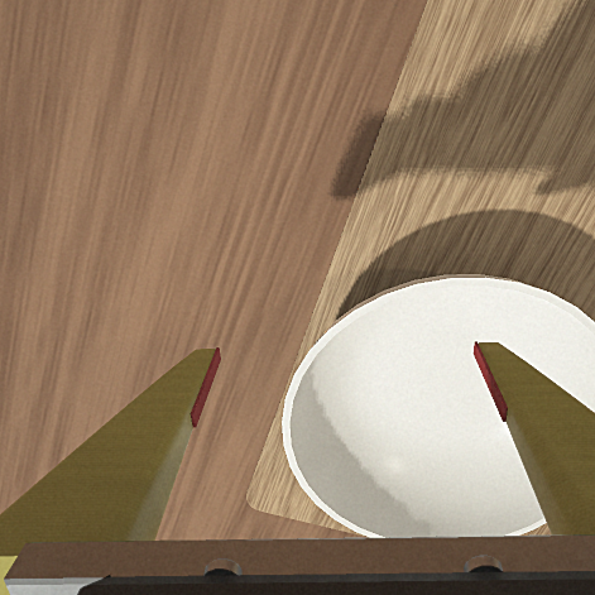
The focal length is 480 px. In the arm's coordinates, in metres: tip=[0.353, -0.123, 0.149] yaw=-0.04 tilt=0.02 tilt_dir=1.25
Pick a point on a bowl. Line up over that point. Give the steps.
Bowl: pixel (430, 407)
Spot straight below the gripper: (342, 251)
Error right in the image ≈ 0.036 m
Error up in the image ≈ -0.075 m
Image right, in the arm's axes = (cos(yaw), sin(yaw)) = (cos(-0.04), sin(-0.04)) = (0.999, -0.040)
Image up, in the arm's axes = (-sin(yaw), cos(yaw)) = (0.040, 0.999)
Move = error right * image right + error up * image up = 0.036 * (0.999, -0.040) + (-0.075) * (0.040, 0.999) = (0.033, -0.076) m
Target = tip + move = (0.353, -0.123) + (0.033, -0.076) = (0.386, -0.199) m
Distance to move = sqrt(0.033^2 + (-0.076)^2) = 0.083 m
Lined up before the move (within 0.02 m)? 0.083 >= 0.02, so no
